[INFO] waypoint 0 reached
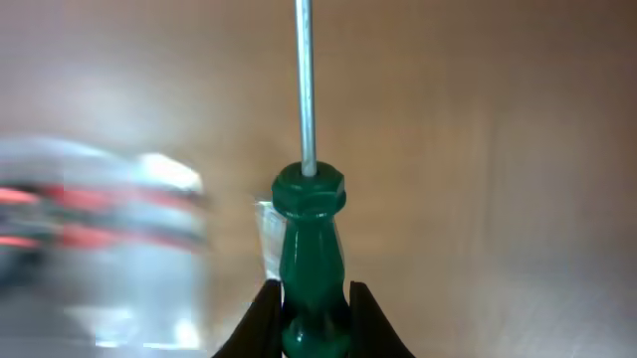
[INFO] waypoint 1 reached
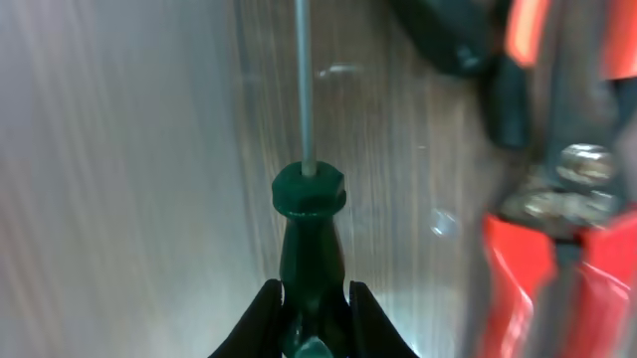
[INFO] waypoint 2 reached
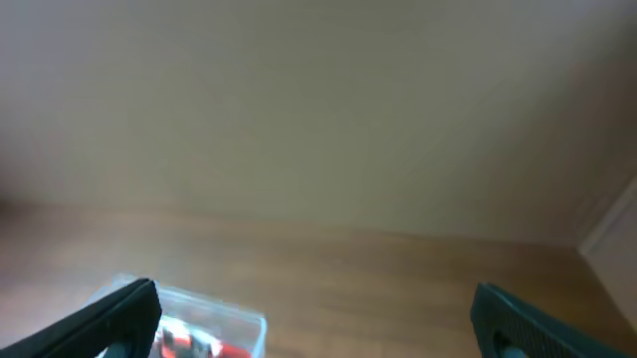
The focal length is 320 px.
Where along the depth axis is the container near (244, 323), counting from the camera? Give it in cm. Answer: 64 cm
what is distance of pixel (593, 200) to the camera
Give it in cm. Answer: 70 cm
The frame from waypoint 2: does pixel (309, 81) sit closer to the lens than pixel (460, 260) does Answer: yep
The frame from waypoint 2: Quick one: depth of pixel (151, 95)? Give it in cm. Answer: 69 cm
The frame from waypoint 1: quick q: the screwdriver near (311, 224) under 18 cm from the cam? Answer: yep
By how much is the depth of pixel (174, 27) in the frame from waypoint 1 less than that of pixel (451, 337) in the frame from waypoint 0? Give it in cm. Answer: 13 cm
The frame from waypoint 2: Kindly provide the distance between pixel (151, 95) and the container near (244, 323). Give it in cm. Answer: 52 cm
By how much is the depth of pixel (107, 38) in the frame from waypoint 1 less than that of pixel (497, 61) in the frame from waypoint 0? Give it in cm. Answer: 12 cm
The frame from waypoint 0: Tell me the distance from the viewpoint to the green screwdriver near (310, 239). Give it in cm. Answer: 8 cm
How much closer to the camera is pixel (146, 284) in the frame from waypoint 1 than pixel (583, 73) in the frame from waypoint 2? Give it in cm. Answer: 40 cm
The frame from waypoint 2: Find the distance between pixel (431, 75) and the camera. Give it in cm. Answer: 59 cm
